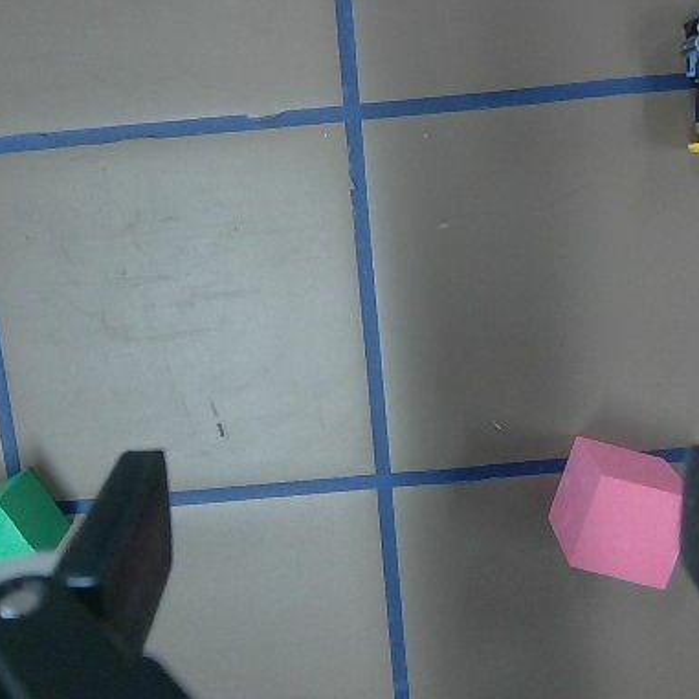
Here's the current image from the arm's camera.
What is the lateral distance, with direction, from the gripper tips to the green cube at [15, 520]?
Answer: Roughly 228 mm left for the green cube at [15, 520].
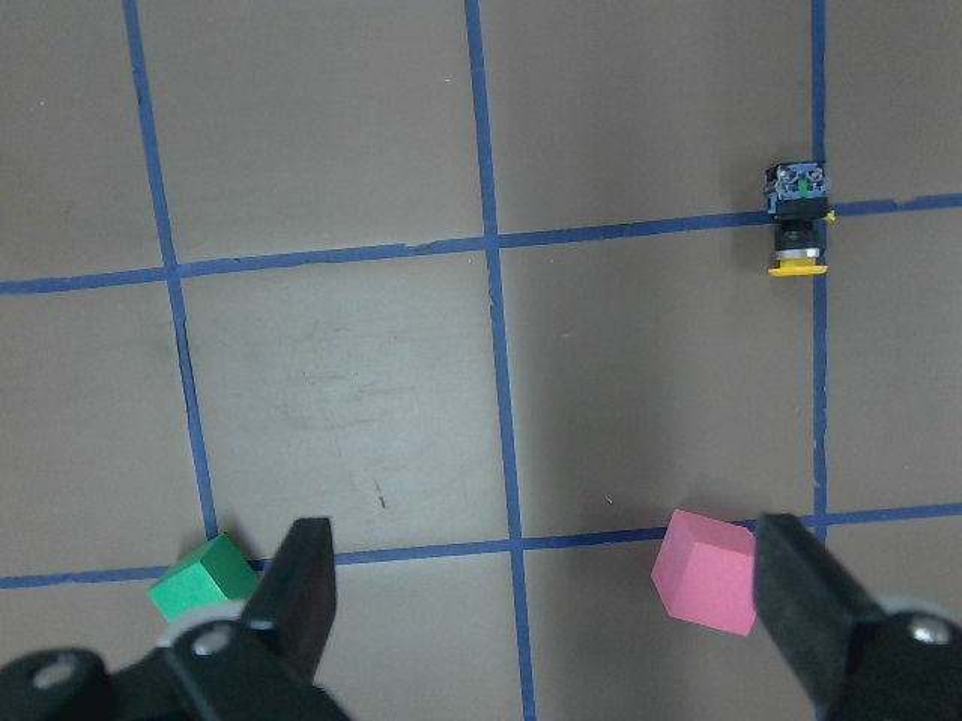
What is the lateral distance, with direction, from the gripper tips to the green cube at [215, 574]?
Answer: Roughly 223 mm left for the green cube at [215, 574].
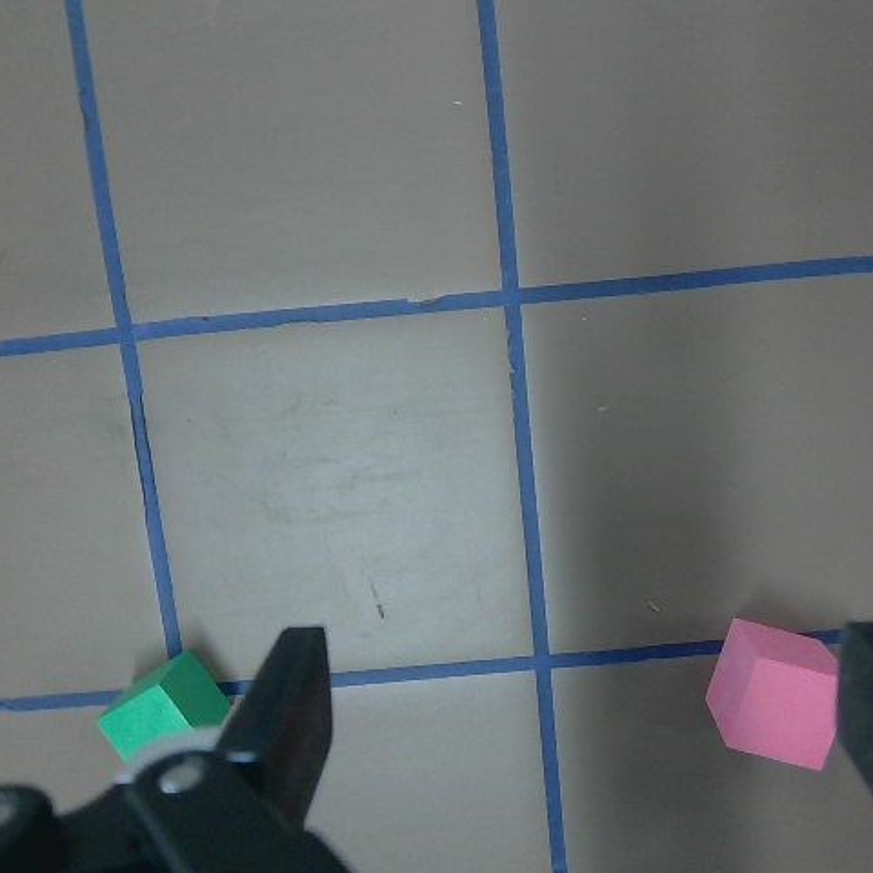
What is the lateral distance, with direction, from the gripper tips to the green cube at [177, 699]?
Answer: Roughly 229 mm left for the green cube at [177, 699].
